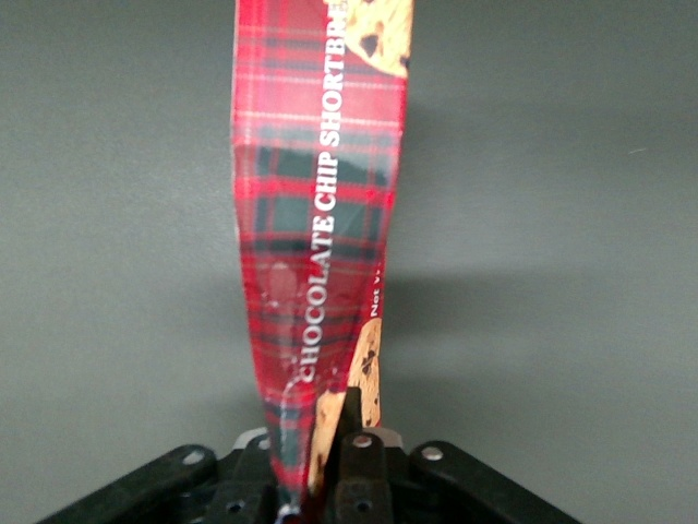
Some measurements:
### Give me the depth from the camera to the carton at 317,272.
approximately 8.2 centimeters

